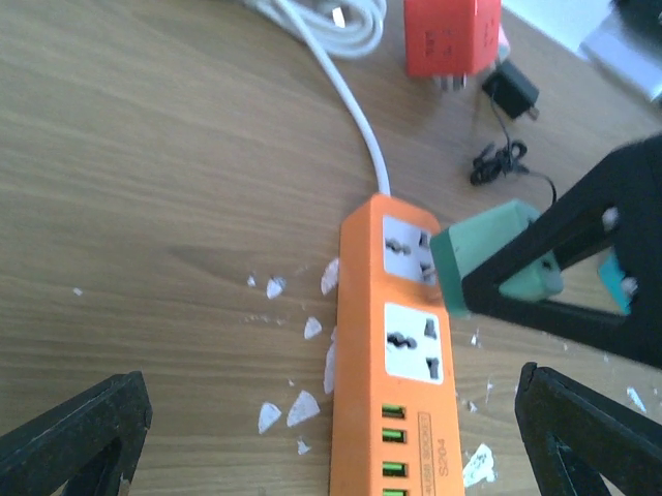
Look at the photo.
Picture a shutter sliding down over the image from the top. Which gets covered first: the orange power strip or the plug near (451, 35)? the plug
If this photo were flipped upside down, would the plug appear above the orange power strip? no
With +z pointing forward from the camera, does the plug have the lesser z coordinate compared with the orange power strip? no
Sliding the camera sideways to get the plug out of the shot quickest, which way should it move, left or right? left
When listing objects in order starting from the image's right edge, does the plug come after or before the gripper? before
